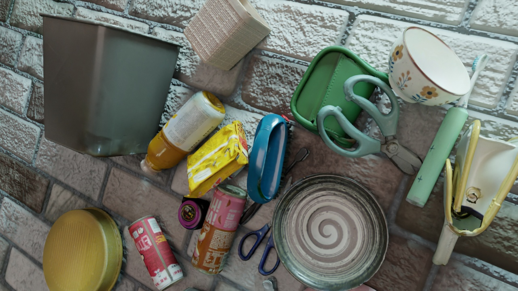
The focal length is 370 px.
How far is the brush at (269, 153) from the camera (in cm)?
58.0
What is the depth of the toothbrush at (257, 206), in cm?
62.1
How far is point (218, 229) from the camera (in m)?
0.607
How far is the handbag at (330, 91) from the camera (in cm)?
55.9
